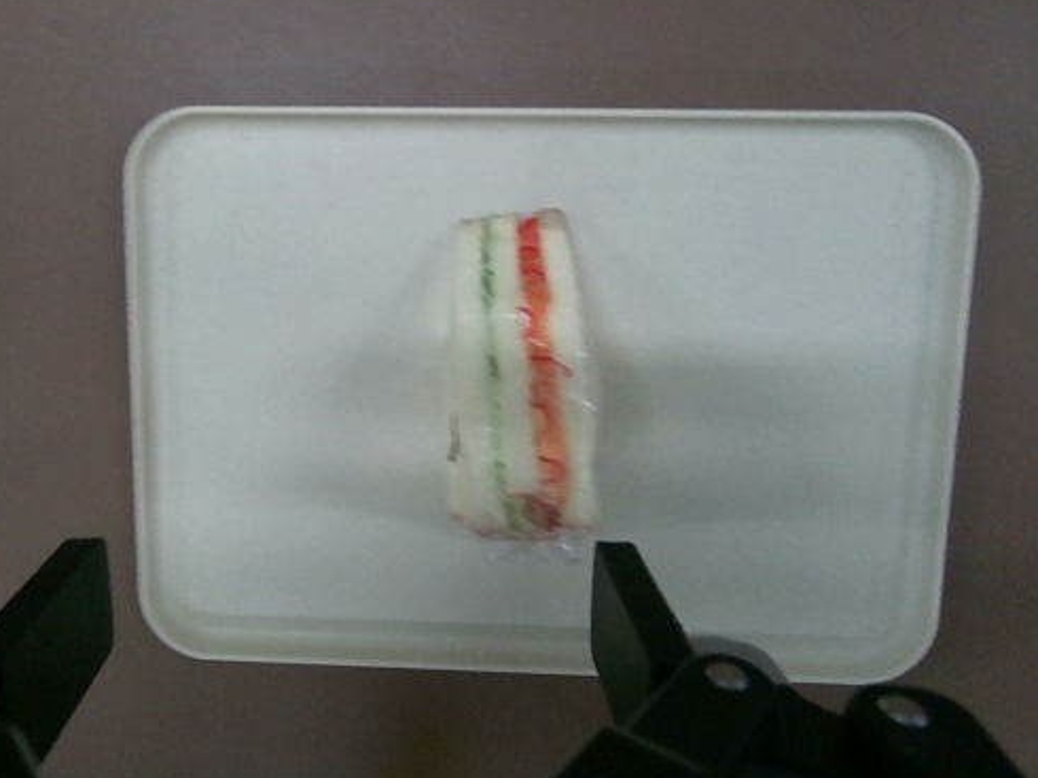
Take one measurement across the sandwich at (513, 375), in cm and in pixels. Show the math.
Actual span ≈ 5.8 cm
Edges: (448, 375), (596, 375)
Apparent span = 596 − 448 = 148 px
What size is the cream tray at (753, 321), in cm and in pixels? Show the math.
Actual span ≈ 38.5 cm
Edges: (130, 391), (960, 399)
Apparent span = √((960 − 130)² + (399 − 391)²) = 830 px
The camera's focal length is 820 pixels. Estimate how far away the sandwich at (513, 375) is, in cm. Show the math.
Depth = focal length × actual span ÷ apparent span = 820 × 5.8 ÷ 148 = 32.1 cm
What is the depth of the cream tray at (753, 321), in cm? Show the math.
Depth = focal length × actual span ÷ apparent span = 820 × 38.5 ÷ 830 = 38.0 cm
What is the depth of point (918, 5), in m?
0.355
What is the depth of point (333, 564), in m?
0.399
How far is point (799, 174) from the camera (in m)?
0.365
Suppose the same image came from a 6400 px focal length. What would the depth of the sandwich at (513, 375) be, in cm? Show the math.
Depth = focal length × actual span ÷ apparent span = 6400 × 5.8 ÷ 148 = 250.8 cm
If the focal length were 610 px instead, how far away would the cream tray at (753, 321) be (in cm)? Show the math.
Depth = focal length × actual span ÷ apparent span = 610 × 38.5 ÷ 830 = 28.3 cm
